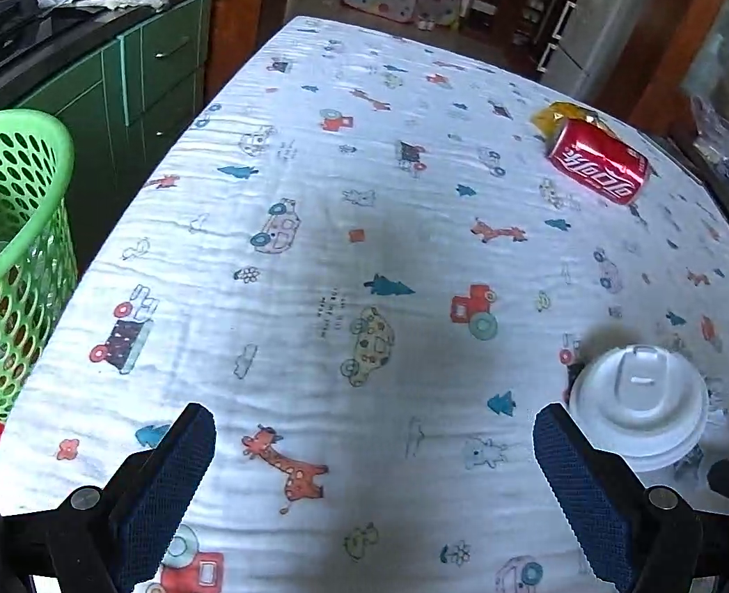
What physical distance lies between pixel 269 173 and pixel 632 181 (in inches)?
14.40

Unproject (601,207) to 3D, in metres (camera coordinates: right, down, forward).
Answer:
(0.257, -0.097, 0.411)

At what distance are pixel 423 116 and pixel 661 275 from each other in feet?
0.995

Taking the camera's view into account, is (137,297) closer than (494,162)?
Yes

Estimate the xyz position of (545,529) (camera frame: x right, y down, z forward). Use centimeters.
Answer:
(9.5, 12.5, 19.0)

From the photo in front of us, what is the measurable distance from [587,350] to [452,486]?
14.9 centimetres

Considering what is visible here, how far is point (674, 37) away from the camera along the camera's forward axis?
765 millimetres

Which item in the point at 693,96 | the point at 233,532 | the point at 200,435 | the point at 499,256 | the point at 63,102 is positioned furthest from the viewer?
the point at 693,96

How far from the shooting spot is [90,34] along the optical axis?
1.662 ft

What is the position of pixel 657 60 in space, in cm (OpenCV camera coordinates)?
(80.5, -64.9, 84.9)

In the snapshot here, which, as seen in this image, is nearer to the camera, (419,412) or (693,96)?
(419,412)

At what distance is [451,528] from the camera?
18.5cm

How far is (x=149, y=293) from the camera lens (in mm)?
229

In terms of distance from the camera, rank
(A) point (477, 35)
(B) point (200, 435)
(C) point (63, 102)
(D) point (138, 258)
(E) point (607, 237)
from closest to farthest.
(B) point (200, 435), (D) point (138, 258), (E) point (607, 237), (C) point (63, 102), (A) point (477, 35)

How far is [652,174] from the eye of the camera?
20.92 inches

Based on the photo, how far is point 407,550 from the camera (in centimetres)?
17.4

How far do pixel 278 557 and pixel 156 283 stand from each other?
0.543 ft

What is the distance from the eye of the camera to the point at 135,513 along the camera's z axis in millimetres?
65

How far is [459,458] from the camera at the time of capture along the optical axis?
0.687 ft

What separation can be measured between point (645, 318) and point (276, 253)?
304mm

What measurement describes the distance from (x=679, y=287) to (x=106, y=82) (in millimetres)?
925

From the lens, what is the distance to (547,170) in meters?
0.425

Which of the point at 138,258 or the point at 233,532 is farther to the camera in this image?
the point at 138,258
